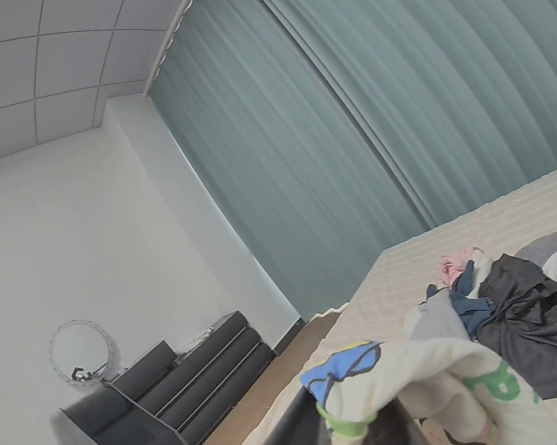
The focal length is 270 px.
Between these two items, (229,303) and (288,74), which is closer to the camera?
(288,74)

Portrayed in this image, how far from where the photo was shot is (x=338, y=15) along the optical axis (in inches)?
51.55

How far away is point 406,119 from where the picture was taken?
1329 millimetres

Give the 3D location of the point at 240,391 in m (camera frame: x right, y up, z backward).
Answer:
(-0.353, -1.352, -2.007)

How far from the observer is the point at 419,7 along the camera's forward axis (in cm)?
103.8

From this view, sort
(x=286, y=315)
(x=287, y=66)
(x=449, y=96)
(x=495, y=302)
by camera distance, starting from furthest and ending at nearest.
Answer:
1. (x=286, y=315)
2. (x=287, y=66)
3. (x=449, y=96)
4. (x=495, y=302)

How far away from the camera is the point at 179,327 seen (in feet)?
7.569

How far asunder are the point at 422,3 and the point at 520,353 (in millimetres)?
1560

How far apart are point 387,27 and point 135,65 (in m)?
2.270

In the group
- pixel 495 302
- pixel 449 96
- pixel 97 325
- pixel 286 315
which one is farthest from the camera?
pixel 286 315

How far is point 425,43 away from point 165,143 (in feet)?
7.854

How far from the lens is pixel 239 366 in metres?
2.111

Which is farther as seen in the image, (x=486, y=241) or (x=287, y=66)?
(x=287, y=66)

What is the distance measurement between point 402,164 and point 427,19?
0.818 meters

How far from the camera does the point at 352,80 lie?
1424 mm

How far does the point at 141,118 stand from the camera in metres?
2.561

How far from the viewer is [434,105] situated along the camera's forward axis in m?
1.205

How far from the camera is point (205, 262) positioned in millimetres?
2368

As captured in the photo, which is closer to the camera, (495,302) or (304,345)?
(495,302)

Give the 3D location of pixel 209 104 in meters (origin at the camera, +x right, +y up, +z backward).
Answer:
(-0.607, 0.986, -2.209)

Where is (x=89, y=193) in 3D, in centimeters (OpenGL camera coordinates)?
(-179.2, 26.8, -236.3)

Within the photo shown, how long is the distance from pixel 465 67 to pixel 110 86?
2.887m

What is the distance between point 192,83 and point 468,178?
7.520 ft
